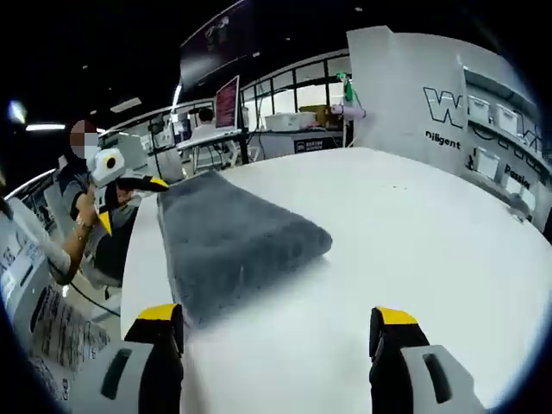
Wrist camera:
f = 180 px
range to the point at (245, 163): 91 cm
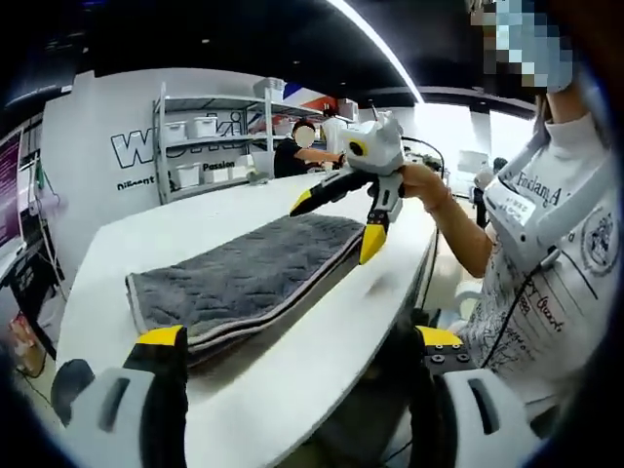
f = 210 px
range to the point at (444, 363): 6 cm
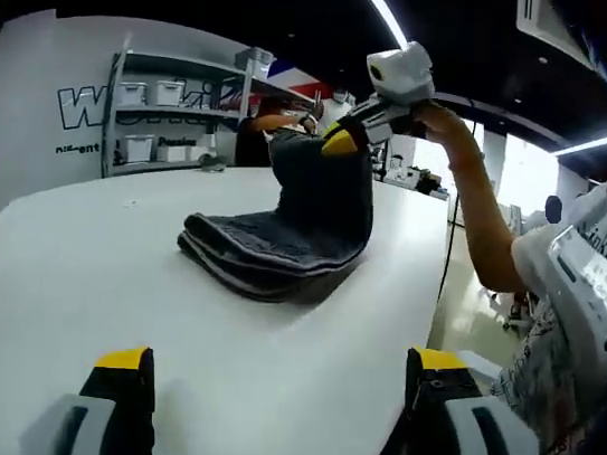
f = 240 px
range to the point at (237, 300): 20 cm
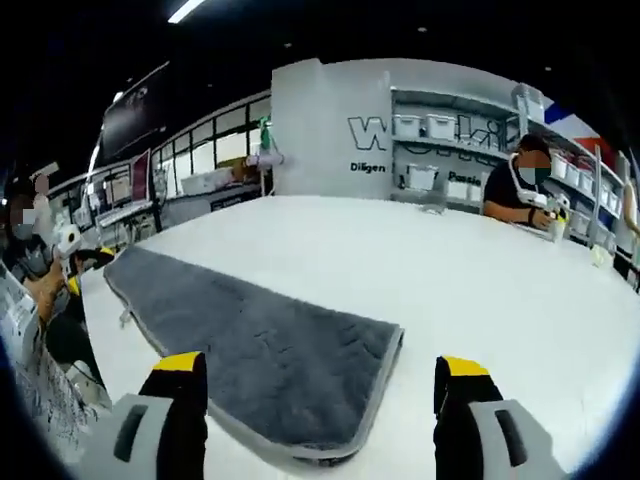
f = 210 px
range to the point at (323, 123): 242 cm
